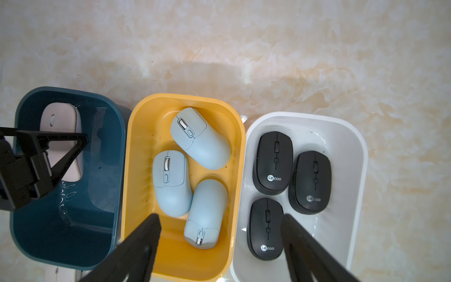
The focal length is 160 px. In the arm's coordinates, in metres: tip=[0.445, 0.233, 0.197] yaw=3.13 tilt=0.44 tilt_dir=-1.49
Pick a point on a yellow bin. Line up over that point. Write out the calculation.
Yellow bin: at (182, 262)
Where the gripper would land: (226, 165)
Gap right in the picture ≈ -0.067 m
Gap up in the picture ≈ -0.136 m
Picture right, in the arm's axes = (cos(yaw), sin(yaw)) = (cos(3.13), sin(3.13)) = (-1.000, 0.012)
Picture up, in the arm's axes = (-sin(yaw), cos(yaw)) = (-0.012, -1.000)
Move = gap right × picture right + gap up × picture up = -0.067 × (-1.000, 0.012) + (-0.136) × (-0.012, -1.000) = (0.069, 0.135) m
Goal = tip + move = (0.445, 0.233) + (0.069, 0.135) = (0.514, 0.368) m
Length of the move = √(0.069² + 0.135²) = 0.152 m
Lined up before moving (within 0.02 m)? 0.152 ≥ 0.02, so no
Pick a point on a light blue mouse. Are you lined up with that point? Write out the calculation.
Light blue mouse: at (169, 168)
Where the gripper would land: (226, 165)
Gap right in the picture ≈ -0.090 m
Gap up in the picture ≈ 0.000 m
Picture right, in the arm's axes = (cos(yaw), sin(yaw)) = (cos(3.13), sin(3.13)) = (-1.000, 0.012)
Picture up, in the arm's axes = (-sin(yaw), cos(yaw)) = (-0.012, -1.000)
Move = gap right × picture right + gap up × picture up = -0.090 × (-1.000, 0.012) + 0.000 × (-0.012, -1.000) = (0.090, -0.001) m
Goal = tip + move = (0.445, 0.233) + (0.090, -0.001) = (0.535, 0.232) m
Length of the move = √(0.090² + (-0.001)²) = 0.090 m
Lined up (within 0.02 m)? 0.090 ≥ 0.02, so no
